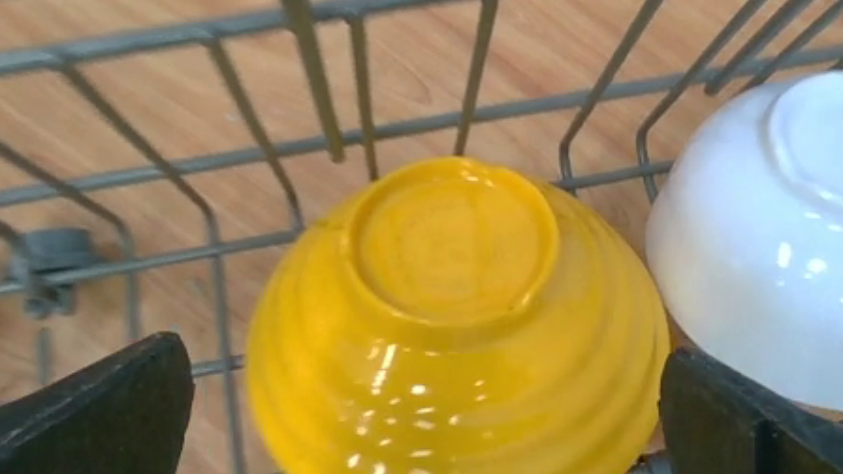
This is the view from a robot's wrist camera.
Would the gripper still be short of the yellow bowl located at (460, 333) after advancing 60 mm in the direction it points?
no
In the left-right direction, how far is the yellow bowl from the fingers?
right 7 mm
